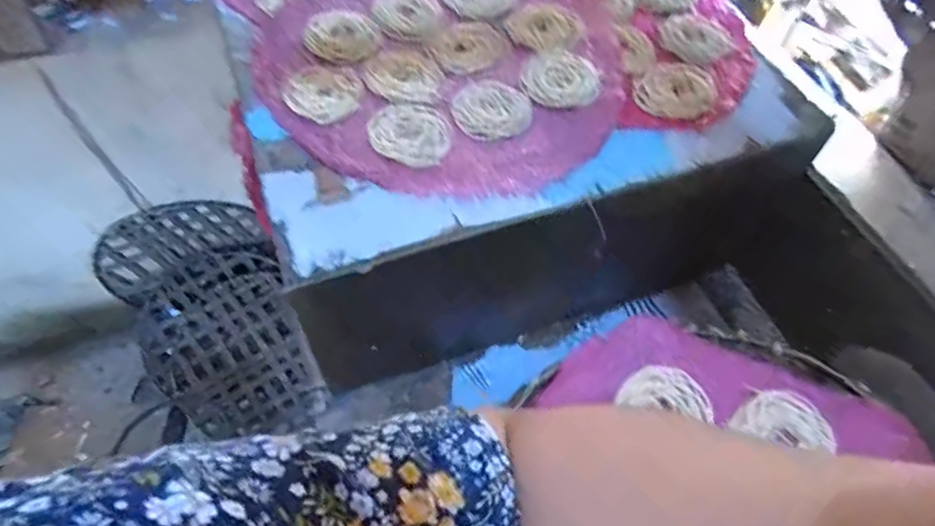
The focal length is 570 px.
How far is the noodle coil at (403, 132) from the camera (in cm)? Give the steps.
Endpoints: (367, 134), (450, 134)
Actual size: about 7.4 cm
Size in the image = 450 - 367 = 83 px
Depth = focal length * actual size / size in the image = 570 * 7.4 / 83 = 50.8 cm
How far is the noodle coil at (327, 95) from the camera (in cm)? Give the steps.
Endpoints: (281, 93), (363, 93)
Actual size: about 7.6 cm
Size in the image = 363 - 281 = 82 px
Depth = focal length * actual size / size in the image = 570 * 7.6 / 82 = 52.8 cm
